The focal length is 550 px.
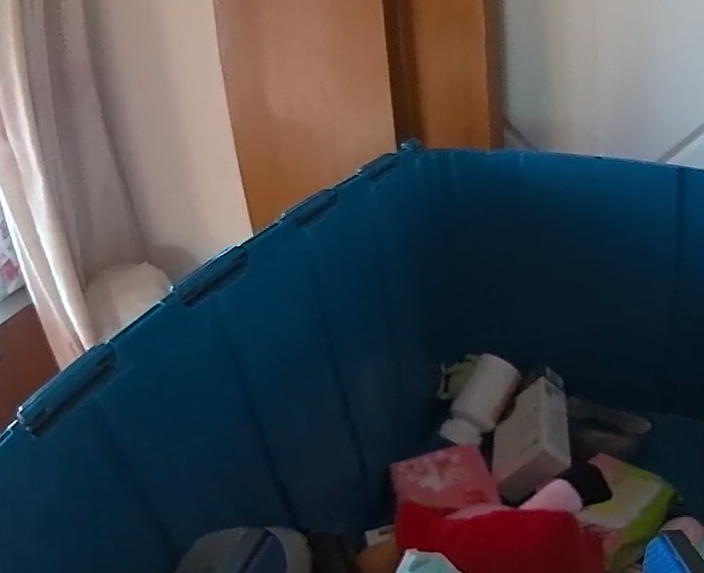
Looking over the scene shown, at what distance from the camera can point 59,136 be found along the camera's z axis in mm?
1166

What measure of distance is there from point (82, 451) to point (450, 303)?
1.506 ft

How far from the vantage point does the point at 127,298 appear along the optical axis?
3.857 feet

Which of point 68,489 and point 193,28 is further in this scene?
point 193,28

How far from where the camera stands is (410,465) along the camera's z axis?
1.587 feet

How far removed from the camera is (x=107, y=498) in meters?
0.243

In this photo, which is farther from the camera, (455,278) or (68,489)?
(455,278)

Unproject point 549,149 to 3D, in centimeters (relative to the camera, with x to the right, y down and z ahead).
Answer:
(28.5, -21.4, 76.6)

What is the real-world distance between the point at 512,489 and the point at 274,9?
0.712m

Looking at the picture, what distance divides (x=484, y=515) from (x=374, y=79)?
618 mm

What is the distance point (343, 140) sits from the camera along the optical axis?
0.772 m

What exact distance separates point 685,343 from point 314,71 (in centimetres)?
60.3

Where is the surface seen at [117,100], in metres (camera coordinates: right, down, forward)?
(-0.617, -0.492, 1.266)

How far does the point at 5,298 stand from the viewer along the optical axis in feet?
4.307

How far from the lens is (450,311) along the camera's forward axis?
0.621 meters

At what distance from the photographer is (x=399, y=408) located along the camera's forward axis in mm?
529

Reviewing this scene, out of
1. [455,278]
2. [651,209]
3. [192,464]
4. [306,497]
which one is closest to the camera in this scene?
[192,464]

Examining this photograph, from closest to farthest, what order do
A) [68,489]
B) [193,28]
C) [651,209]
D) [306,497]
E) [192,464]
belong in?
1. [68,489]
2. [192,464]
3. [306,497]
4. [651,209]
5. [193,28]

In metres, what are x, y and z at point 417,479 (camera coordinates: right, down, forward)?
(0.056, 0.172, 0.465)

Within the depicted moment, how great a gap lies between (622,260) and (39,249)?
1.116 metres

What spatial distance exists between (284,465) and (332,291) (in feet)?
0.448

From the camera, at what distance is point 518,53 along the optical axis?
0.728 meters

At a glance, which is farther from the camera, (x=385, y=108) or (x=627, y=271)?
(x=385, y=108)
